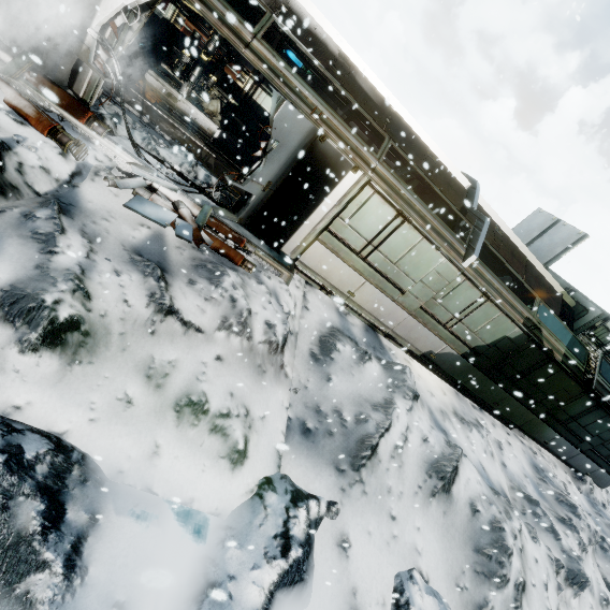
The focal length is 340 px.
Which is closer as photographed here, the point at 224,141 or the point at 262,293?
the point at 262,293

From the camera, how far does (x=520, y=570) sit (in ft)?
23.4

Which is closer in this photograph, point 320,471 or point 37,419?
point 37,419

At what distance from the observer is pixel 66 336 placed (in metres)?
3.96

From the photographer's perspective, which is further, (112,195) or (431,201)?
(431,201)

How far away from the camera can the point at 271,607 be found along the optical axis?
13.6 feet

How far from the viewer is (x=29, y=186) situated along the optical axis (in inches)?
192

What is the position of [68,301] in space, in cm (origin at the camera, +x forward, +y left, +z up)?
(393, 274, 5)

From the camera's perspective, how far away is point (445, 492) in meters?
7.26

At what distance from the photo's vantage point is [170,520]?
165 inches

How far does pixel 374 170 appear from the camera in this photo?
26.3ft

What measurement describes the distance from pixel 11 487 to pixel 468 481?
834 cm

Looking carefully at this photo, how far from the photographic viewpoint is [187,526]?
14.2 ft

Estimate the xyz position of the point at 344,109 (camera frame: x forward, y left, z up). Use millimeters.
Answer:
(13411, -1530, 7708)

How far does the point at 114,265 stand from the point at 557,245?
59.6ft

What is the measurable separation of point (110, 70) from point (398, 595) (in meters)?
10.1

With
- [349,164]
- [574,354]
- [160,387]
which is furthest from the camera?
[574,354]

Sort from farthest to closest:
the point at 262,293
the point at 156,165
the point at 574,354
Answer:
the point at 574,354 → the point at 156,165 → the point at 262,293

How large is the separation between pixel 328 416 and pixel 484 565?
431cm

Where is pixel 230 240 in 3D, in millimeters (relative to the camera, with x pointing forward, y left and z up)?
(7451, 1633, 1428)

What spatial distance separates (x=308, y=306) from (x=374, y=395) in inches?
102

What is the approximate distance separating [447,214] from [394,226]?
824cm

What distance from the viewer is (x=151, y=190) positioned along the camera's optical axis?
6.84 metres
